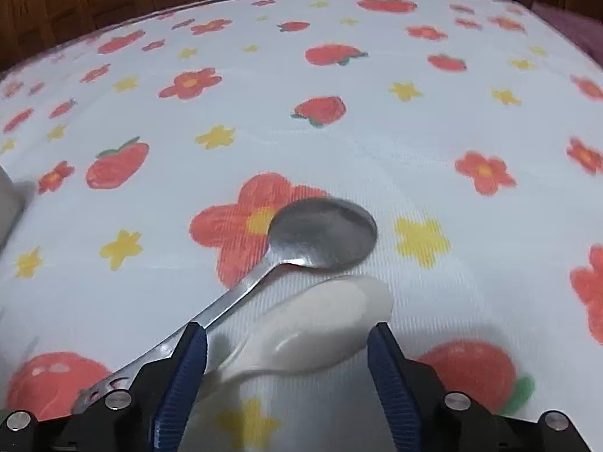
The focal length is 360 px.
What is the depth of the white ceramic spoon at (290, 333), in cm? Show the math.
True size ≈ 2.9 cm
Edge pixels: (277, 304), (308, 374)
Size in pixels = √((308 − 277)² + (374 − 304)²) = 77 px
Depth = focal length × true size / size in pixels = 360 × 2.9 / 77 = 13.6 cm
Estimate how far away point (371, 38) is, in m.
0.296
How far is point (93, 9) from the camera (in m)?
0.981
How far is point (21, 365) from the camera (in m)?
0.135
